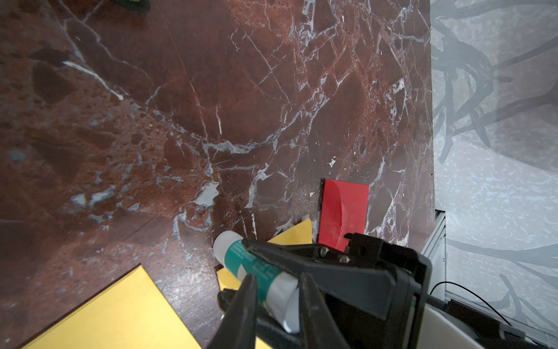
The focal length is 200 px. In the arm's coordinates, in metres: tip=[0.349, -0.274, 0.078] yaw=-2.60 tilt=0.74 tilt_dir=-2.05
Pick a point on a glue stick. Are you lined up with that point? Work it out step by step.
Glue stick: pixel (241, 260)
Where the gripper would land if it went straight down: (266, 274)
Gap right in the image ≈ -0.001 m
Gap up in the image ≈ -0.005 m (measured in the arm's xy plane; from this camera angle, the point appears above the landing spot)
Image right, in the arm's axes = (cos(yaw), sin(yaw)) = (cos(-2.60), sin(-2.60)) = (-0.857, -0.516)
Image up, in the arm's axes = (-sin(yaw), cos(yaw)) = (0.516, -0.857)
Move = gap right × image right + gap up × image up = -0.001 × (-0.857, -0.516) + (-0.005) × (0.516, -0.857) = (-0.002, 0.005) m
New position = tip + move = (0.349, -0.274) + (-0.002, 0.005) = (0.347, -0.269) m
Length of the move = √((-0.002)² + 0.005²) = 0.005 m
Lined up (within 0.02 m)? 0.005 < 0.02, so yes
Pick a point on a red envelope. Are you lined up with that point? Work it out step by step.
Red envelope: pixel (344, 208)
Where the gripper would land if it went straight down: (266, 274)
Gap right in the image ≈ 0.174 m
Gap up in the image ≈ -0.012 m (measured in the arm's xy plane; from this camera angle, the point appears above the landing spot)
Image right, in the arm's axes = (cos(yaw), sin(yaw)) = (cos(-2.60), sin(-2.60)) = (-0.857, -0.516)
Image up, in the arm's axes = (-sin(yaw), cos(yaw)) = (0.516, -0.857)
Move = gap right × image right + gap up × image up = 0.174 × (-0.857, -0.516) + (-0.012) × (0.516, -0.857) = (-0.155, -0.080) m
New position = tip + move = (0.349, -0.274) + (-0.155, -0.080) = (0.194, -0.354) m
Length of the move = √((-0.155)² + (-0.080)²) = 0.174 m
Lined up (within 0.02 m)? 0.174 ≥ 0.02, so no
